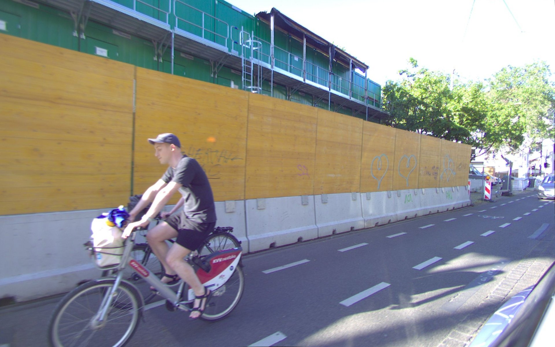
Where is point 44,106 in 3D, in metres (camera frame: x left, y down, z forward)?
(2.85, -0.77, 3.57)

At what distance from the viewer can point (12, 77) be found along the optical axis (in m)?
3.34

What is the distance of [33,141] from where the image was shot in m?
3.52

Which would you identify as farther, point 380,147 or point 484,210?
point 484,210

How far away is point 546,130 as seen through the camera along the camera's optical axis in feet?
159

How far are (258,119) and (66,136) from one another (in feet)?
10.3

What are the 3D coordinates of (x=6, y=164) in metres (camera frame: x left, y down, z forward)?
(3.13, -0.07, 3.36)

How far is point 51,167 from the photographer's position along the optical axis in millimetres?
3654

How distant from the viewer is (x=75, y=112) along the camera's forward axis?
3.79 meters

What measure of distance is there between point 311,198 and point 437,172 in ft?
25.7

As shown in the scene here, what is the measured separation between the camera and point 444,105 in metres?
21.0

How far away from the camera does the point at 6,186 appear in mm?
3372

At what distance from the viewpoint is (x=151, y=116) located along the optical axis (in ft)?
14.5

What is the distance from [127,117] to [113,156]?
22.8 inches

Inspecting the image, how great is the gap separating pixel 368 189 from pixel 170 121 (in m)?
6.02

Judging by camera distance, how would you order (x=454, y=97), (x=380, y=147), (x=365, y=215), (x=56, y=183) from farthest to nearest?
(x=454, y=97), (x=380, y=147), (x=365, y=215), (x=56, y=183)

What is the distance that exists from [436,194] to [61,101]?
12.4 m

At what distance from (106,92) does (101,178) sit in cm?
115

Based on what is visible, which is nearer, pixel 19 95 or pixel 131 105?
pixel 19 95

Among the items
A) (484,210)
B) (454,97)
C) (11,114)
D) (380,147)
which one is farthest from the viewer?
(454,97)

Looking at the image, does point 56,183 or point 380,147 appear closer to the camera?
point 56,183

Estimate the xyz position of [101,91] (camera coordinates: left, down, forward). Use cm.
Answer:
(236, -104, 394)

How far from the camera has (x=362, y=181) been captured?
822cm
